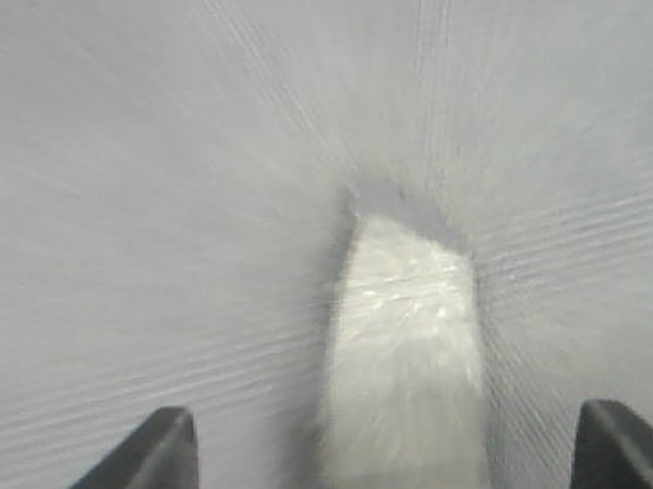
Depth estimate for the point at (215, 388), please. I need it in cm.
19.7 cm
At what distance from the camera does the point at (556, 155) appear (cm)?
20.3 cm
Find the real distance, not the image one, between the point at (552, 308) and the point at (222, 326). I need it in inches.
3.0 in
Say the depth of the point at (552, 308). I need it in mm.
201 mm
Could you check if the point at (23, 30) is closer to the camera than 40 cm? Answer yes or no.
yes
